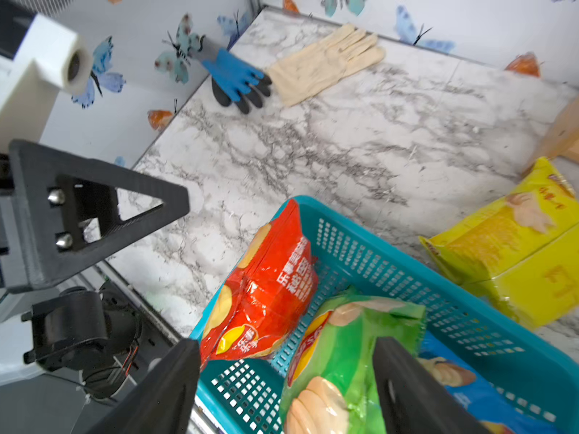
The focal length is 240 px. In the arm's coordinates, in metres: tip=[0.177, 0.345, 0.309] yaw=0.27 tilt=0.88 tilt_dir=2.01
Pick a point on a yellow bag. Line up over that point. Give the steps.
Yellow bag: at (532, 247)
Spot straight below the gripper: (312, 339)
Offset right in the image ≈ 0.261 m
Offset up in the image ≈ 0.093 m
Image right, in the arm's axes = (cos(yaw), sin(yaw)) = (cos(0.27), sin(0.27)) = (0.964, 0.267)
Image up, in the arm's axes = (-sin(yaw), cos(yaw)) = (-0.267, 0.964)
Move = offset right · image right + offset up · image up = 0.261 · (0.964, 0.267) + 0.093 · (-0.267, 0.964) = (0.227, 0.159) m
Target = tip + move = (0.177, 0.345) + (0.227, 0.159) = (0.404, 0.504) m
Length of the move = √(0.227² + 0.159²) = 0.277 m
Lined up to begin with (within 0.02 m)? 0.277 ≥ 0.02, so no
